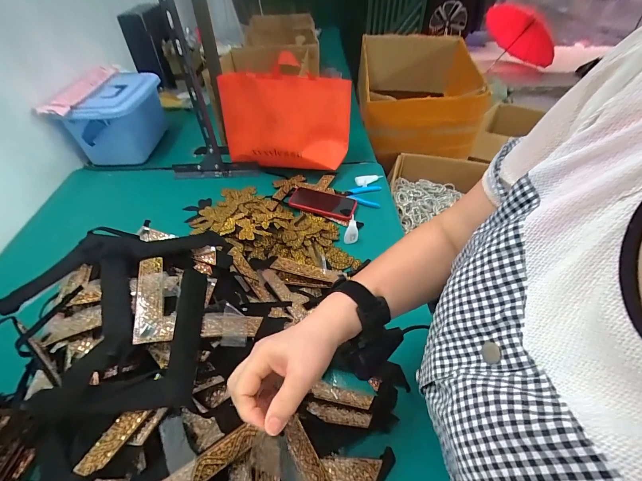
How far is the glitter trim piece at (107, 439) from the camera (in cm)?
32.9
